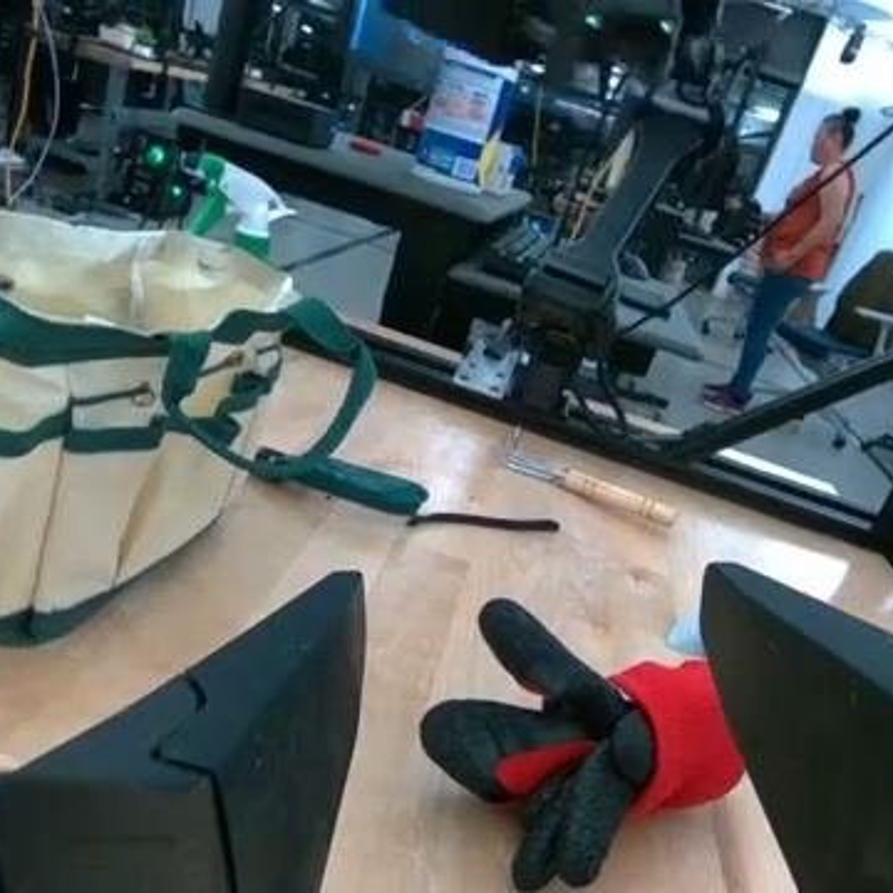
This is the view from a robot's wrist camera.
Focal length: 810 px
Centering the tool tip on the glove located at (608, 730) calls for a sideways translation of five centimetres right.
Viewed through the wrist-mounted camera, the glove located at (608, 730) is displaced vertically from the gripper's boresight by fifteen centimetres down.
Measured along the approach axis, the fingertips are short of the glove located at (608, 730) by sixteen centimetres.
